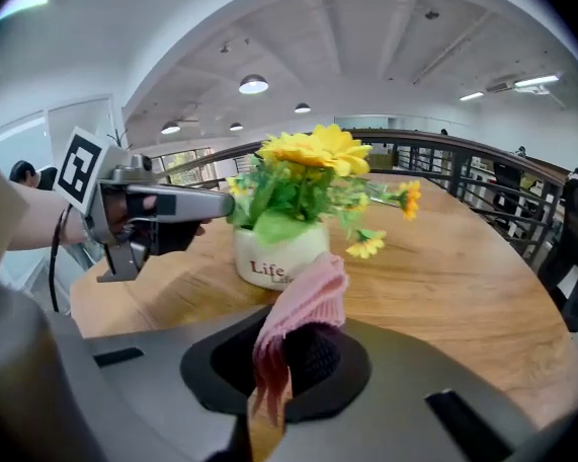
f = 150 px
measured depth of the spot at 312,230: 15.6 centimetres
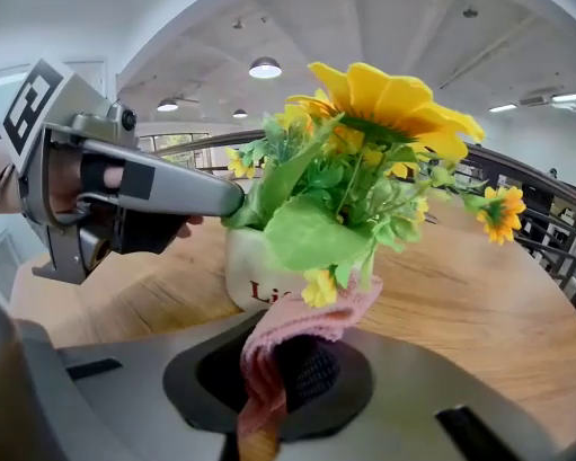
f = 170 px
measured depth of the spot at 187,319: 13.1 centimetres
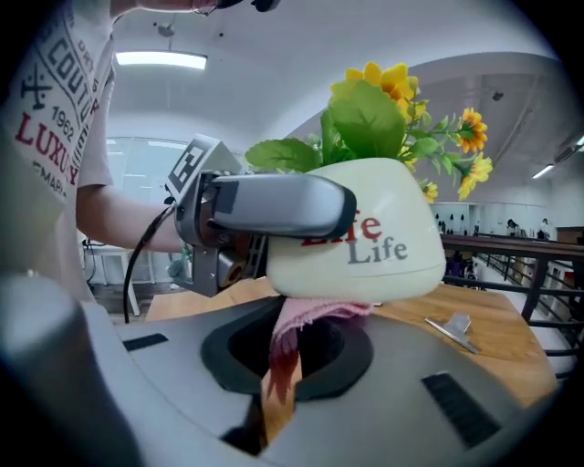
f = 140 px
measured depth of the pink cloth at 306,319: 6.1 centimetres
